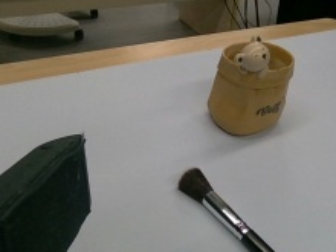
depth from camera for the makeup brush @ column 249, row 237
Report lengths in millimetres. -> 242 mm
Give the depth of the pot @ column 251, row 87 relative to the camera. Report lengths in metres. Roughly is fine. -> 0.31 m
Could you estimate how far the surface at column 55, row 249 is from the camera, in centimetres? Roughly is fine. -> 8 cm
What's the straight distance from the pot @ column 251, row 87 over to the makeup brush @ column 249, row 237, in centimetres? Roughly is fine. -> 14 cm
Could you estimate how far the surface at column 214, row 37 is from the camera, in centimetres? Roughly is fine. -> 61 cm
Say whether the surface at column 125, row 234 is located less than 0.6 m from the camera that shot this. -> Yes
